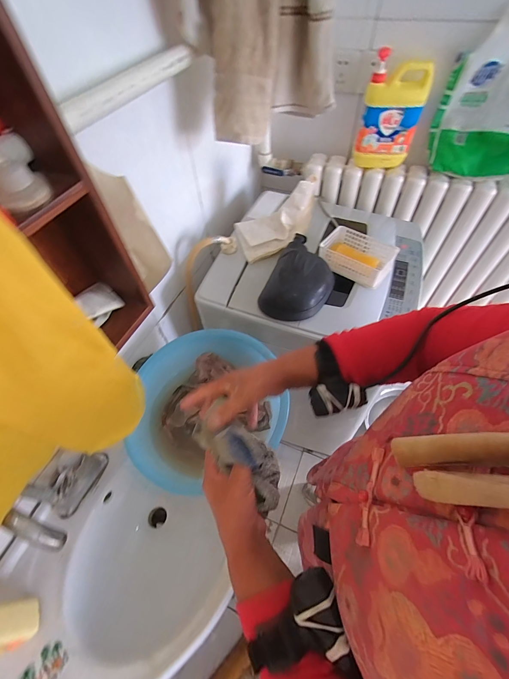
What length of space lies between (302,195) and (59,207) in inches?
21.25

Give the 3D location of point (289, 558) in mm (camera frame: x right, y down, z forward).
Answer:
(137, 857, 1159)

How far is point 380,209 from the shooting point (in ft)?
3.220

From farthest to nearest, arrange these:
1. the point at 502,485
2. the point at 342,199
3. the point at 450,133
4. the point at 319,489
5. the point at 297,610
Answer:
the point at 342,199 > the point at 450,133 > the point at 319,489 > the point at 297,610 > the point at 502,485

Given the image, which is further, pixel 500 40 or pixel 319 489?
pixel 500 40

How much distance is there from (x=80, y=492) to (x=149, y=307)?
408 millimetres

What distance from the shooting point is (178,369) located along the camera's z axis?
0.726 m

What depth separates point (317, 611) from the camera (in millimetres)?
269

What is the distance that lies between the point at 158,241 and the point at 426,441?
0.483 meters

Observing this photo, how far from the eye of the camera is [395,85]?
74.9 cm

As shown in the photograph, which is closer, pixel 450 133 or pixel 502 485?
pixel 502 485

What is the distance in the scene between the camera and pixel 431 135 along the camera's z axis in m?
0.813

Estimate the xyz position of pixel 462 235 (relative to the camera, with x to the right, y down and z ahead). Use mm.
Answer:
(645, -321, 918)

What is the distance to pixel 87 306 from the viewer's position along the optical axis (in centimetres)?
48.8

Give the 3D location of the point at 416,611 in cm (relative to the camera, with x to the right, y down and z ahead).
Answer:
(10.3, 17.4, 18.9)

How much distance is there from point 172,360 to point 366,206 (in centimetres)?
79.0

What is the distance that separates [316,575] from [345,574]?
1.62 inches

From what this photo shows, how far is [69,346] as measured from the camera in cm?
32.1

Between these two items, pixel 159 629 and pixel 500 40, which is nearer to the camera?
pixel 159 629

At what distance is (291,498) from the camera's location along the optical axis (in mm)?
1242

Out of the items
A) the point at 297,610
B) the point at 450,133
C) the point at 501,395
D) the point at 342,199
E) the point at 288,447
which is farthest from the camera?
the point at 288,447

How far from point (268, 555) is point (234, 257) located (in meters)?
0.629

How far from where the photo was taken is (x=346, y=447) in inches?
18.70
